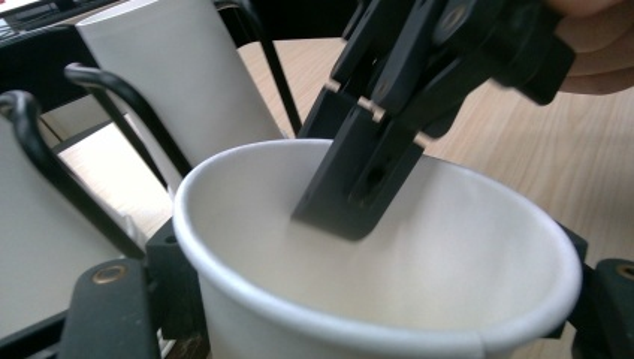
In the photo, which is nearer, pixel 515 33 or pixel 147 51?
pixel 515 33

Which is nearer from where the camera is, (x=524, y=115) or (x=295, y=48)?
(x=524, y=115)

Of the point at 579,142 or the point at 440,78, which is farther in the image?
the point at 579,142

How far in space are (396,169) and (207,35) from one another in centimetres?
10.4

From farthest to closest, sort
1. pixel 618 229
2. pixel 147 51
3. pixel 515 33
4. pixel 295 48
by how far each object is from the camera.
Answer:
pixel 295 48 → pixel 618 229 → pixel 147 51 → pixel 515 33

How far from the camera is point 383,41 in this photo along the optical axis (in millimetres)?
126

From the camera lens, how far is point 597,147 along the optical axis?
20.6 centimetres

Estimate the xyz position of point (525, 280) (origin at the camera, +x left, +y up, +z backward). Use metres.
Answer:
(-0.044, -0.021, -0.068)

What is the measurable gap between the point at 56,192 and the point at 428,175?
5.16 inches

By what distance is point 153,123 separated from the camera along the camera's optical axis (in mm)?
125

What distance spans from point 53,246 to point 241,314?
10.5 cm

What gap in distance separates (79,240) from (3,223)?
24mm

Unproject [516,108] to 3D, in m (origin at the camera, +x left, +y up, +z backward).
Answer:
(-0.159, 0.057, -0.258)

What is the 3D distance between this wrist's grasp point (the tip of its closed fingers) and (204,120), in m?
0.076

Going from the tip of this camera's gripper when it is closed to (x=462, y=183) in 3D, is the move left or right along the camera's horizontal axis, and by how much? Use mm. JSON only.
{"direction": "right", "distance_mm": 31}

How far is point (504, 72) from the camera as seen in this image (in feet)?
0.212

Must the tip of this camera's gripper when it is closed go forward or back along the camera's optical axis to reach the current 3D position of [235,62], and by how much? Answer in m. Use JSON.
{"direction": "forward", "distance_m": 0.038}

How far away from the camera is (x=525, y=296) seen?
65mm

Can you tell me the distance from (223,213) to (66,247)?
7.9 cm

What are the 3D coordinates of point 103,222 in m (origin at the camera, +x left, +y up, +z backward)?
(0.079, -0.016, -0.120)

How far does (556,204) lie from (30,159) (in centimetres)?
24.0

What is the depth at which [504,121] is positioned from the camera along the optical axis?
0.248 meters

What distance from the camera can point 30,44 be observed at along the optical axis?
713mm

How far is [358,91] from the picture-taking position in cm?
13.5

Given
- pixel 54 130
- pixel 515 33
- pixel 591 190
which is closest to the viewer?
pixel 515 33

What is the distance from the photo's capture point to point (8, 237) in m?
0.105

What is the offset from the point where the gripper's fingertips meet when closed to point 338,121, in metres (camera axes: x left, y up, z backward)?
(0.001, 0.031, -0.019)
